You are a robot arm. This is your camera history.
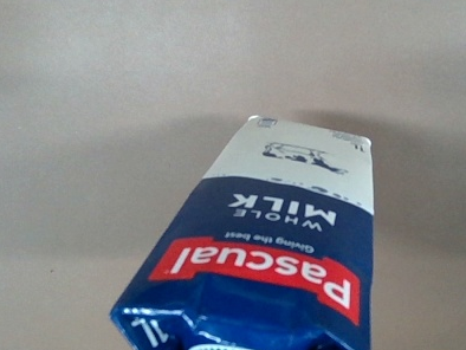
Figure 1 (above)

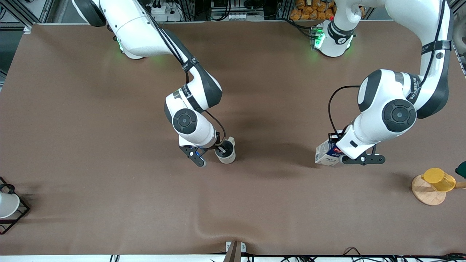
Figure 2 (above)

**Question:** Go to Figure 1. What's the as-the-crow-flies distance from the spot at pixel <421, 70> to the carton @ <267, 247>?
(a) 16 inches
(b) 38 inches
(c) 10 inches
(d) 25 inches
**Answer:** c

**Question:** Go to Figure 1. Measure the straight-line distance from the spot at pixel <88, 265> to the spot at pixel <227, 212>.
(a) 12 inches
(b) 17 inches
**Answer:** a

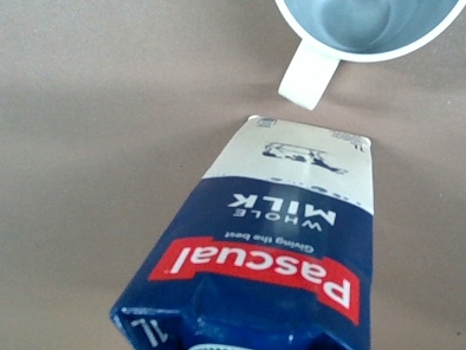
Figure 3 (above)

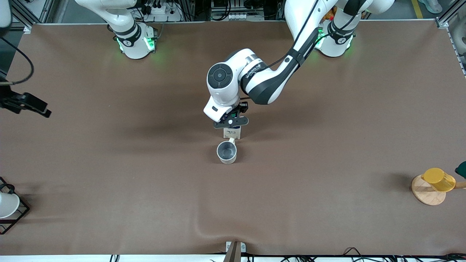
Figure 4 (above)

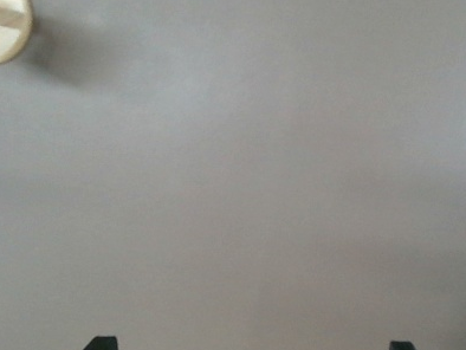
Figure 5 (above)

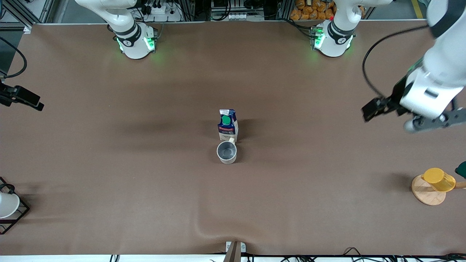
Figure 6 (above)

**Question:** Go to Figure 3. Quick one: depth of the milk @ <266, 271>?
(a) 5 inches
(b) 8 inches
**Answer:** a

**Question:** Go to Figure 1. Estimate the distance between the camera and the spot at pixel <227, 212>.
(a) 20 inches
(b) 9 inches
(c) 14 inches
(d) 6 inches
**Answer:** d

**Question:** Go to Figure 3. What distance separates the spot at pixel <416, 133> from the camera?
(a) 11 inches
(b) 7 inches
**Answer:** a

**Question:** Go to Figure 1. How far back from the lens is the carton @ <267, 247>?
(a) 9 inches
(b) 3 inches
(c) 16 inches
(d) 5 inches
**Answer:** d

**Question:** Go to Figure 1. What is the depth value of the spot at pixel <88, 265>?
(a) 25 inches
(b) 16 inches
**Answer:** b

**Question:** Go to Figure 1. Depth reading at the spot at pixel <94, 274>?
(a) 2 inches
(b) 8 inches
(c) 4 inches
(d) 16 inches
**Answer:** d

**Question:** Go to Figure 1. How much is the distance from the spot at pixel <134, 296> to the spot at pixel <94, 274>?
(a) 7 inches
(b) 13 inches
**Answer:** b

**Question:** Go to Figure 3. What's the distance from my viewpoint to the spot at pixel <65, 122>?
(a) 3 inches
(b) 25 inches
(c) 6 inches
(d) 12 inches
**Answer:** d

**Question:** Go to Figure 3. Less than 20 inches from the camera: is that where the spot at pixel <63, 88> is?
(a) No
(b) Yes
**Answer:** b

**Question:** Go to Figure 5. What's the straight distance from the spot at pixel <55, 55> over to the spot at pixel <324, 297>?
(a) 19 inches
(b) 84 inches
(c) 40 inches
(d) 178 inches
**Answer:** a

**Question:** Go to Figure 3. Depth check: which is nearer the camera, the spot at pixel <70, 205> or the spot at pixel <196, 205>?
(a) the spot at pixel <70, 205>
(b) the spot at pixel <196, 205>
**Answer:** b

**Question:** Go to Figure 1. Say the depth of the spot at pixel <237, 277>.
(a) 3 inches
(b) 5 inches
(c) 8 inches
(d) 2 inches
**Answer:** b

